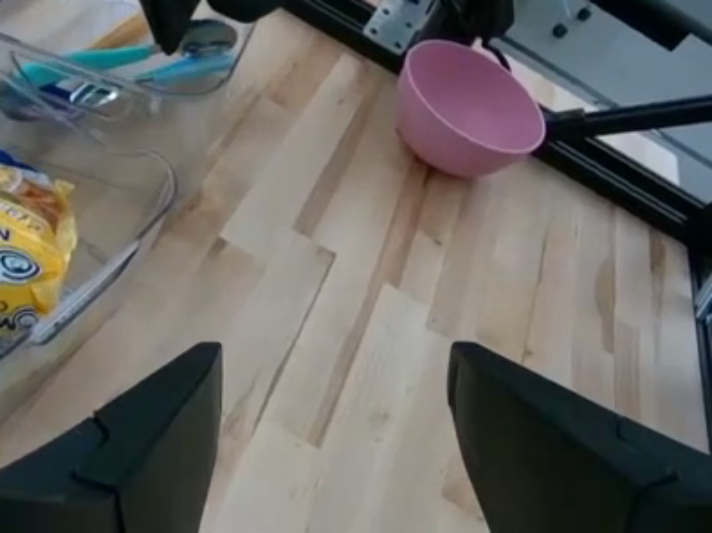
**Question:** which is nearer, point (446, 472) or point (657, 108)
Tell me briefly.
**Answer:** Point (446, 472), I think.

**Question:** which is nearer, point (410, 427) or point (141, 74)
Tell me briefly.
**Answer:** Point (410, 427), I think.

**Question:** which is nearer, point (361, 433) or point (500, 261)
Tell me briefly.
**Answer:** Point (361, 433), I think.

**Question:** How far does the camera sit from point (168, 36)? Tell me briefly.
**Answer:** Somewhere near 0.445 m.

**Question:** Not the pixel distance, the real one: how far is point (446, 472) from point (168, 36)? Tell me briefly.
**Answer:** Somewhere around 0.385 m.

